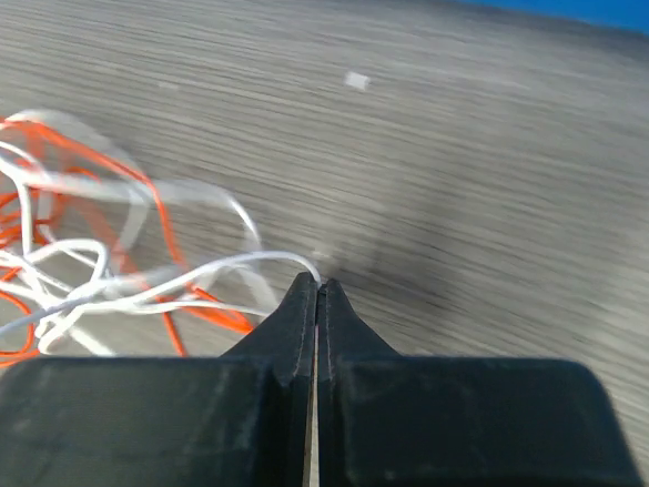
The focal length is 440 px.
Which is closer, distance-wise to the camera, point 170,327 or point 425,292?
point 425,292

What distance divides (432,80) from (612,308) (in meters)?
0.090

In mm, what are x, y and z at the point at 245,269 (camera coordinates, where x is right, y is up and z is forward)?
(-31, -10, 169)

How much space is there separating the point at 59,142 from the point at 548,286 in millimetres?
211

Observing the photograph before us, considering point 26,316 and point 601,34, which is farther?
point 26,316

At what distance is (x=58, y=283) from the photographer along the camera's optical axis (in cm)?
19.8

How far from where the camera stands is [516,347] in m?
0.138

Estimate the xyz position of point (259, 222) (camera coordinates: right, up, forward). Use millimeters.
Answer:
(-25, 8, 166)

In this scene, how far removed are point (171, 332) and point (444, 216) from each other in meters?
0.119

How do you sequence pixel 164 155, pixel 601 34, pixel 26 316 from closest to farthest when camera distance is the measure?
pixel 601 34
pixel 164 155
pixel 26 316

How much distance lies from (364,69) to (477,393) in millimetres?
137

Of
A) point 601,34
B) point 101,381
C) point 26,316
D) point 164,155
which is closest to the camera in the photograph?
point 101,381

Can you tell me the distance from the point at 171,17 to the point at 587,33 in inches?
5.98

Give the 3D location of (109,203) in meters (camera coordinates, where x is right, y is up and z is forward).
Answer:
(-0.095, 0.018, 0.191)

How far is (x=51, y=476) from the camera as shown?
1.17 inches

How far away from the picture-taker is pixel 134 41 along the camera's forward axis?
18.2 centimetres

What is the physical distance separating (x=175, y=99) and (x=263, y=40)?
0.044 metres

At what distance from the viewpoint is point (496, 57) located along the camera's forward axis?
5.33 inches

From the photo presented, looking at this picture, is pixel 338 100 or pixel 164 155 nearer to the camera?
pixel 338 100

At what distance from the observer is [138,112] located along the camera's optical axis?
7.20 inches

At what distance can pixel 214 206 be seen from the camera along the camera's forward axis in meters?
0.173

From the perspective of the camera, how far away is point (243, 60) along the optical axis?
16.5 centimetres

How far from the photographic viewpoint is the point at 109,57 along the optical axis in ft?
0.612
